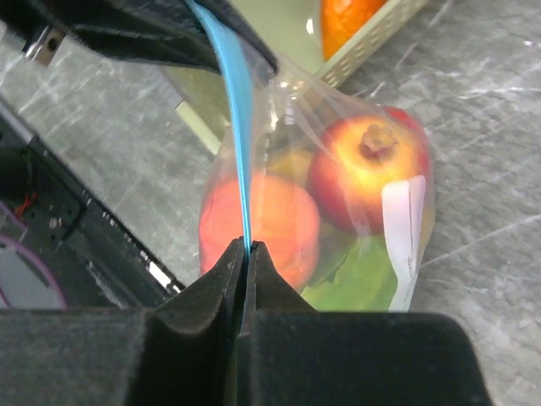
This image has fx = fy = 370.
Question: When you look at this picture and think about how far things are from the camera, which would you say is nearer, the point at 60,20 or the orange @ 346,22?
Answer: the point at 60,20

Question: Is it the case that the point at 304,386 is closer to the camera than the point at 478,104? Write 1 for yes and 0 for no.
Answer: 1

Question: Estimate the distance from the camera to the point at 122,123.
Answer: 40.0 cm

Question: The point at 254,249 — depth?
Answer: 12.8 cm

